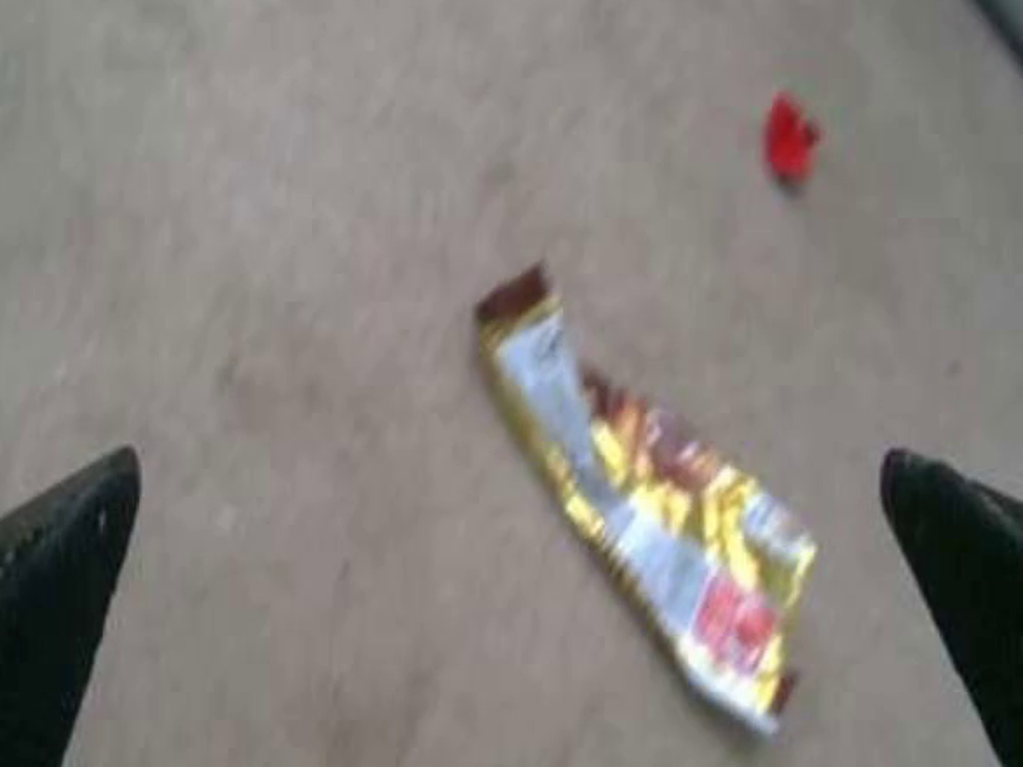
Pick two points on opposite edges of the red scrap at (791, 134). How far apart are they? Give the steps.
True size ~ 5.7 cm
Opposite edges: (779, 178), (799, 107)
Size in pixels = sqrt((799 - 779)**2 + (178 - 107)**2) = 74 px
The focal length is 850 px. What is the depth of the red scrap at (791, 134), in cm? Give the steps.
Distance = focal length * true size / size in pixels = 850 * 5.7 / 74 = 65.5 cm
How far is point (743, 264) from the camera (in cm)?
56.9
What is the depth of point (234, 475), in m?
0.345
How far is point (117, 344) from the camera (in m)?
0.344
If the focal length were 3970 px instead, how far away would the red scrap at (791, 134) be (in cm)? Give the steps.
Distance = focal length * true size / size in pixels = 3970 * 5.7 / 74 = 305.8 cm
